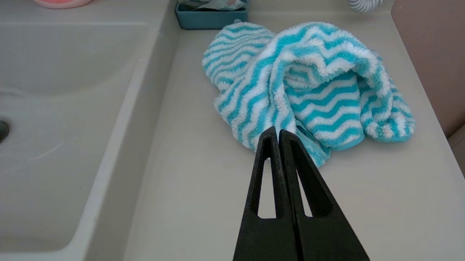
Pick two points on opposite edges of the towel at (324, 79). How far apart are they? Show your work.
Actual size ~ 18.2 cm
Edges: (218, 113), (382, 62)
Apparent size = sqrt((382 - 218)**2 + (113 - 62)**2) = 172 px
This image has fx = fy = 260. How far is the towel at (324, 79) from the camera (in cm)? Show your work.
Distance = focal length * actual size / apparent size = 260 * 18.2 / 172 = 27.5 cm
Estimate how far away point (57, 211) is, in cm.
31.8
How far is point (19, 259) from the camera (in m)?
0.20
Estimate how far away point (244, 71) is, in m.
0.30
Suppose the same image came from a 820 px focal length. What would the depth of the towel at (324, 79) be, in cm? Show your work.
Distance = focal length * actual size / apparent size = 820 * 18.2 / 172 = 86.8 cm
